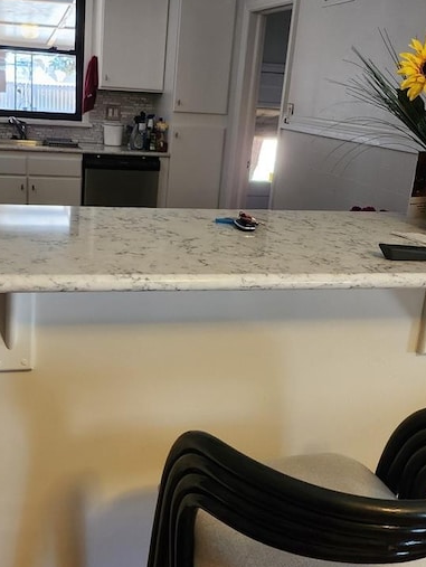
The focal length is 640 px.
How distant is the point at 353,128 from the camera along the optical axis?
129 inches

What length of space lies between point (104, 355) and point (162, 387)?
15cm

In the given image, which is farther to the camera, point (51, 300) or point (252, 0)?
point (252, 0)

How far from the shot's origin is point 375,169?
3089mm

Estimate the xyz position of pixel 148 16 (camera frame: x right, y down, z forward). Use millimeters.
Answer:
(-497, -2040, 4821)

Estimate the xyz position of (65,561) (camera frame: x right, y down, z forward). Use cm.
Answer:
(-32, 60, 136)

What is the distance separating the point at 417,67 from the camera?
136 centimetres

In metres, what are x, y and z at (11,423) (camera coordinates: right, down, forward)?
(-0.39, 0.27, 1.22)

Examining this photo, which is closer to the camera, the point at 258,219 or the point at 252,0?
the point at 258,219

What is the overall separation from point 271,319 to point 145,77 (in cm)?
406

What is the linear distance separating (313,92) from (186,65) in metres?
1.41

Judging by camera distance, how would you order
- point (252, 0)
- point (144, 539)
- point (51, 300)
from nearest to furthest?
point (51, 300), point (144, 539), point (252, 0)

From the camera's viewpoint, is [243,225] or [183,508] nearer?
[183,508]

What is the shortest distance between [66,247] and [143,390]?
37 centimetres

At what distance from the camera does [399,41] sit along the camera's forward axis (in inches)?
115

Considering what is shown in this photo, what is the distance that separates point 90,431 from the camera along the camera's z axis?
4.22 ft

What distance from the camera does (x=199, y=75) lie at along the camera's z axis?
4758mm

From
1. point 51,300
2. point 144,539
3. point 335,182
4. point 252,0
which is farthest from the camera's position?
point 252,0

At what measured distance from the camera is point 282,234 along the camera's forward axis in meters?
1.33

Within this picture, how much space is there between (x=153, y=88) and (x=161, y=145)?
1.49ft

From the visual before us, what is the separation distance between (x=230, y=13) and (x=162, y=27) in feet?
1.82

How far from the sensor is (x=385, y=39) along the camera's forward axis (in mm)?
3023

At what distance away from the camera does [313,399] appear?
1.42 meters
